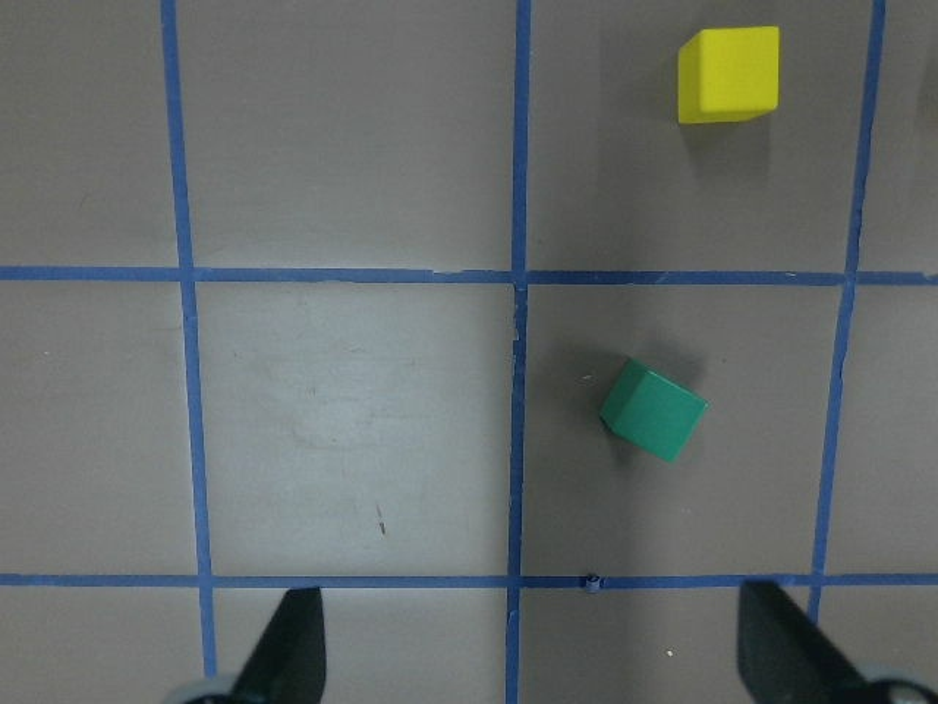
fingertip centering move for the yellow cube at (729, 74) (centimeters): 14 to the right; 20 up
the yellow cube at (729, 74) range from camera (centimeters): 42
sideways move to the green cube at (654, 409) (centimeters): 11 to the right
